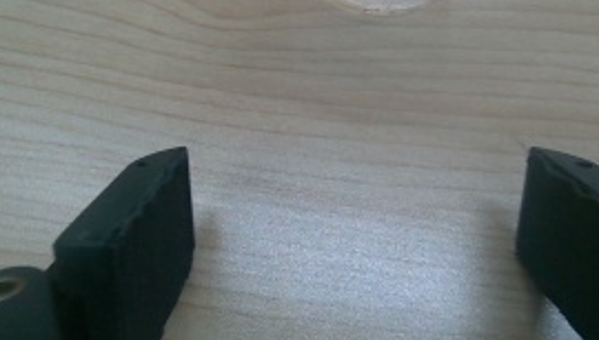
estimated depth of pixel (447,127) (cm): 11.9
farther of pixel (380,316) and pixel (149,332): pixel (380,316)
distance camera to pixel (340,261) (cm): 10.5
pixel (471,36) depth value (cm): 13.2
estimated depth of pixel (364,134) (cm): 11.9
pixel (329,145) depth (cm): 11.8
